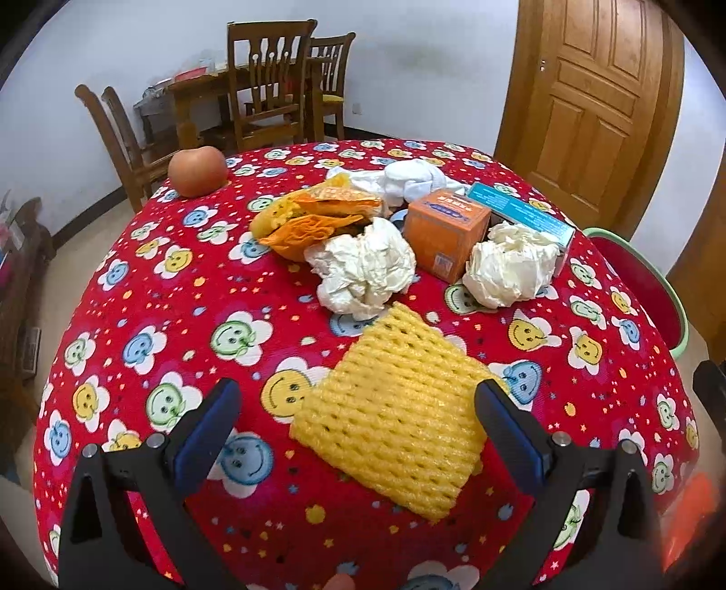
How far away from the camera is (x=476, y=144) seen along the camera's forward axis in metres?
1.41

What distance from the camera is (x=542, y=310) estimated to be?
17.0 centimetres

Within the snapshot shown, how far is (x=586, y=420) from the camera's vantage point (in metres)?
0.11

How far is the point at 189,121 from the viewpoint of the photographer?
0.77 m

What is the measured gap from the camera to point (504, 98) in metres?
1.09

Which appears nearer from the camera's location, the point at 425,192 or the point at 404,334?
the point at 404,334

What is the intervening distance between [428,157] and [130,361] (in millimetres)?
416

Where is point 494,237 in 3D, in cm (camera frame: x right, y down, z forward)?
(8.7, -4.1, 16.4)

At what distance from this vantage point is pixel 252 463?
104 millimetres

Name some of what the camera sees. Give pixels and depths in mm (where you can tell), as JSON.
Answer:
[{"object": "yellow foam net", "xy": [399, 409]}, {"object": "counter", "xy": [182, 282], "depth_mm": 181}]

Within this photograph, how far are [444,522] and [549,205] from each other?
359 millimetres

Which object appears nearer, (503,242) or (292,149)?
(503,242)

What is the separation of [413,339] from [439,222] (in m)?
0.08

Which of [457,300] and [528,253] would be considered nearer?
[528,253]

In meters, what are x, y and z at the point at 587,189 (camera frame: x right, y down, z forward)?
(1.408, -0.685, 1.195)

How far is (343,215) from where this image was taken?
0.15 meters

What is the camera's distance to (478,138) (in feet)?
4.50

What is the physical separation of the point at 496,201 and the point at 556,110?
5.671ft
